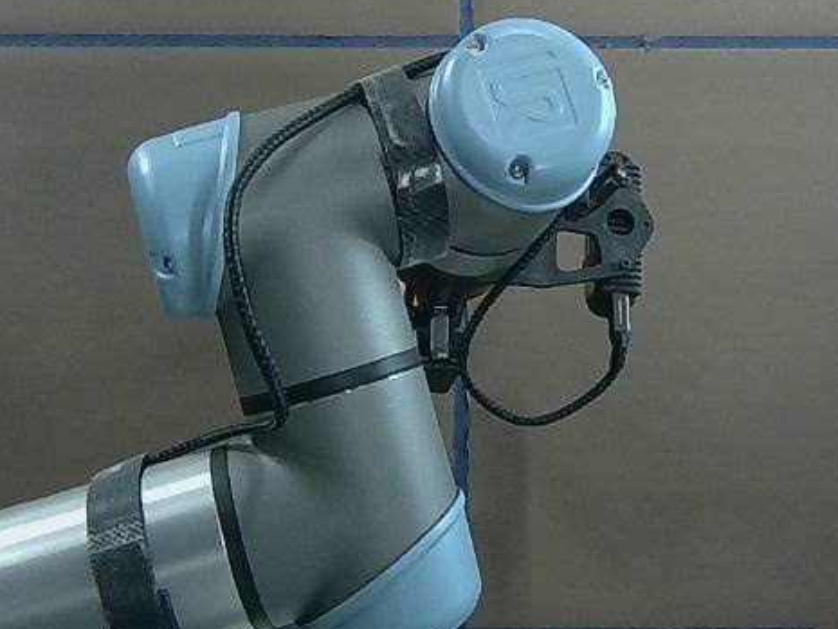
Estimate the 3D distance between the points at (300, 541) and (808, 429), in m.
0.42
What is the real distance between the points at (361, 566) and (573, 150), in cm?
17.9
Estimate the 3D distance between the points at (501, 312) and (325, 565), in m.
0.36
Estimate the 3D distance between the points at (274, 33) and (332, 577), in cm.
50.3
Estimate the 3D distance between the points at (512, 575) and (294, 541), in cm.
31.6
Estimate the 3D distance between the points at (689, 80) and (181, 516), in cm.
52.7
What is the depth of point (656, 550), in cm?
77.5
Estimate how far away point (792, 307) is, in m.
0.83
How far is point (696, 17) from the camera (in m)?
0.90
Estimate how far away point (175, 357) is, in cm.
81.5
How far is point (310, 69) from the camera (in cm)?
89.1
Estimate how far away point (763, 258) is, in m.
0.85
